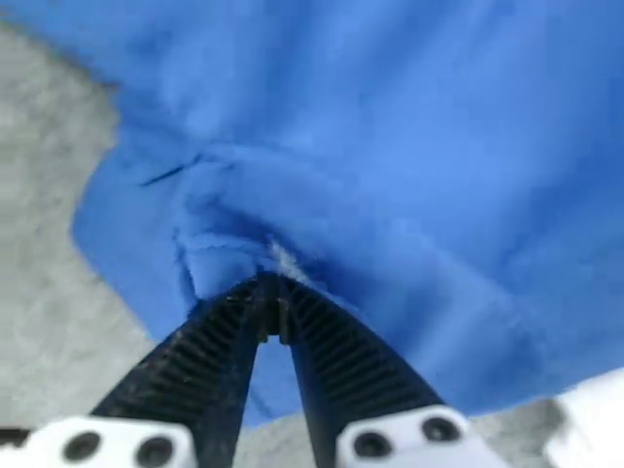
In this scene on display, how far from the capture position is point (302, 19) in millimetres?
101

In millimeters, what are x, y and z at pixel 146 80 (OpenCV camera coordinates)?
(-39, -36, 108)

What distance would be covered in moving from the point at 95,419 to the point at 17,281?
0.314ft

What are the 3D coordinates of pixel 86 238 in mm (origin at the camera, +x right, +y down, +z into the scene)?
(-67, 3, 135)

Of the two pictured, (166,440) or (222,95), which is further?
(222,95)

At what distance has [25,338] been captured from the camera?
0.162m

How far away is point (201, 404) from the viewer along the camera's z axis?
0.085m

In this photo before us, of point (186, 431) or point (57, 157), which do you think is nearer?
point (186, 431)

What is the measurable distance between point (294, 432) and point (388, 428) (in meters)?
0.111

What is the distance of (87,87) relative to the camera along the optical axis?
0.116 meters

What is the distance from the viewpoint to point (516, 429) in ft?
0.551

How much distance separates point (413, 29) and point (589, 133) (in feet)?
0.162

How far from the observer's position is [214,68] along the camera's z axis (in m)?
0.106

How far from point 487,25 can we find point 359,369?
0.081 m

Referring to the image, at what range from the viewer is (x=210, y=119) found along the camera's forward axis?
0.360 feet

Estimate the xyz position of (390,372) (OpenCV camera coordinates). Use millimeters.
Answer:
(18, 31, 94)

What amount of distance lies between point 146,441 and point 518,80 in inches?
4.23

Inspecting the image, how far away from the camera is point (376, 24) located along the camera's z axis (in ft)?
0.330

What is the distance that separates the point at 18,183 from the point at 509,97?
0.449 feet

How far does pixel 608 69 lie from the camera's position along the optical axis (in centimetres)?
10.0

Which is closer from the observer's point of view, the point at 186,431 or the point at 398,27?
the point at 186,431
